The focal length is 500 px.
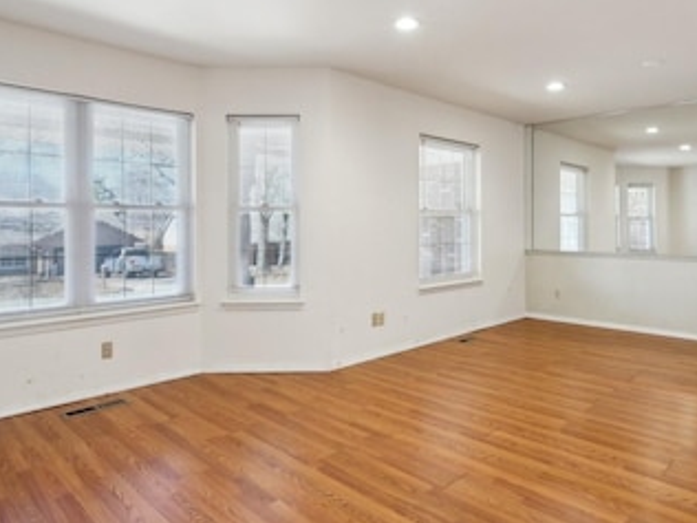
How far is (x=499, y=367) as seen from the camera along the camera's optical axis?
445cm

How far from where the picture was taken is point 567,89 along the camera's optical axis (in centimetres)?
471

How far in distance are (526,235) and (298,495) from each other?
5.19 m

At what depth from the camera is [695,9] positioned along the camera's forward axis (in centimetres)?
285

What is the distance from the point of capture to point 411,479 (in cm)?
255

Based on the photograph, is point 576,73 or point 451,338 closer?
point 576,73

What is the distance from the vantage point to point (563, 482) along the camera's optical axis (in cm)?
249

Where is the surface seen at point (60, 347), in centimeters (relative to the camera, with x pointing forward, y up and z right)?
(364, -57, -199)

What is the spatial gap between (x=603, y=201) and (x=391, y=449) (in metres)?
5.72

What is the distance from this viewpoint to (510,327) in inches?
241

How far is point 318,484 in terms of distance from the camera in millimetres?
2526

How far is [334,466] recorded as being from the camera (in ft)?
8.85

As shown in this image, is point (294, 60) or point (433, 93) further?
point (433, 93)

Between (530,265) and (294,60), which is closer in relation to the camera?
(294,60)

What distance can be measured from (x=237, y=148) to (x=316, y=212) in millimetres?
873

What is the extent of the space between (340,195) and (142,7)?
80.9 inches

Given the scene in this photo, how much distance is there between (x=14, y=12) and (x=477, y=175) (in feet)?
15.1

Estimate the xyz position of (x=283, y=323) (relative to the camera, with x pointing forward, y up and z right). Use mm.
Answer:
(4328, -493, -533)

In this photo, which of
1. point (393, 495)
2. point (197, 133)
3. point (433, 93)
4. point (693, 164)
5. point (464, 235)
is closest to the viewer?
point (393, 495)

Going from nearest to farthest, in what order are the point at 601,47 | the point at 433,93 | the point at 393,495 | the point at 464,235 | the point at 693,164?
the point at 393,495, the point at 601,47, the point at 433,93, the point at 464,235, the point at 693,164

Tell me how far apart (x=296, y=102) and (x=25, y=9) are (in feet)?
6.28

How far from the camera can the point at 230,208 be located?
426cm

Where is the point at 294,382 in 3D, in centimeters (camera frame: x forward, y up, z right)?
(405, -92, -41)
